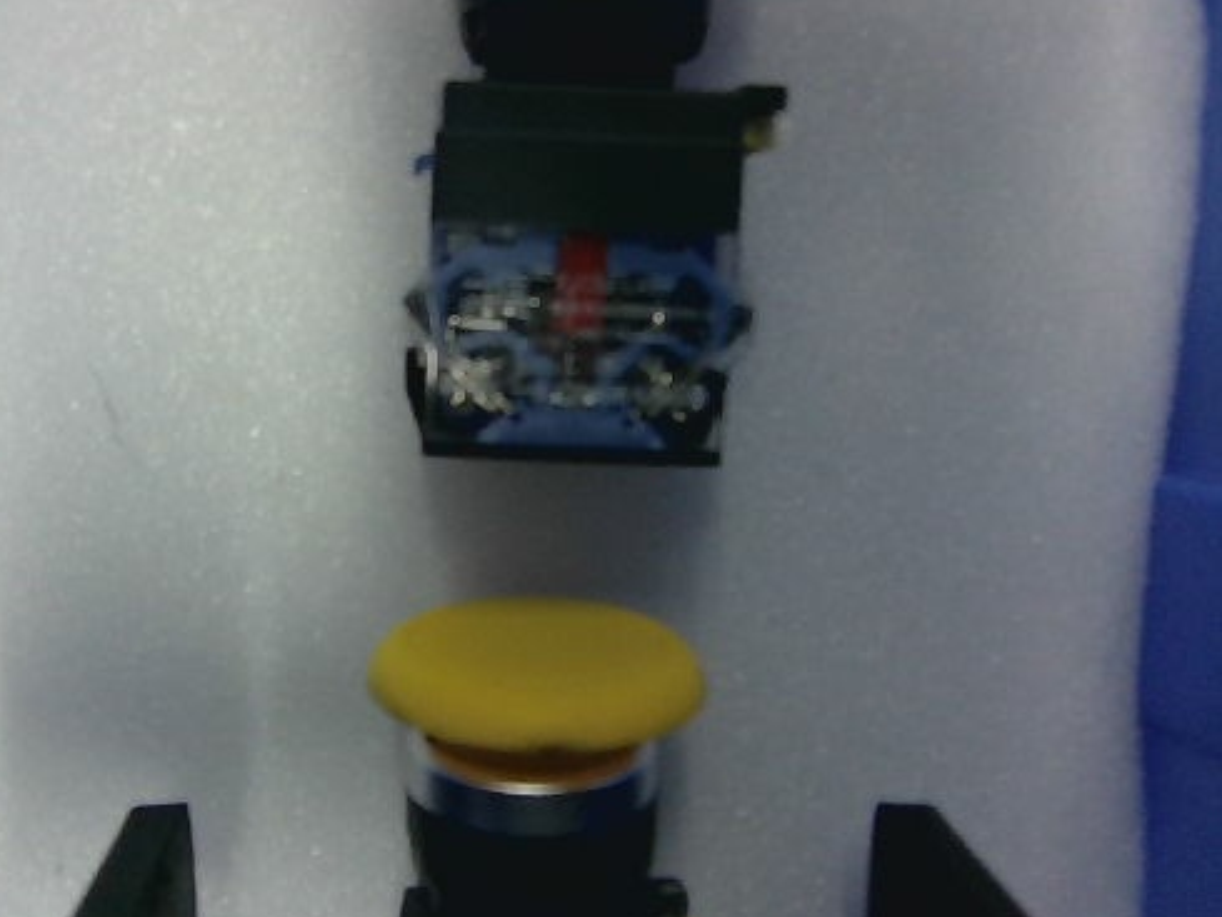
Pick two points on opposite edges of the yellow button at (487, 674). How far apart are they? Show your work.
Real size ~ 4.0 cm
Endpoints: (371, 674), (700, 674)
Size in pixels = 700 - 371 = 329 px
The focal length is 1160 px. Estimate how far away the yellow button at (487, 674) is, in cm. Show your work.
Depth = focal length * real size / size in pixels = 1160 * 4.0 / 329 = 14.1 cm
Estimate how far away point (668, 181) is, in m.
0.13
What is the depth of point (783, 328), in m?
0.16
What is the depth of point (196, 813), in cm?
16.4
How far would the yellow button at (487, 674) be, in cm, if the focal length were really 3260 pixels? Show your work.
Depth = focal length * real size / size in pixels = 3260 * 4.0 / 329 = 39.6 cm
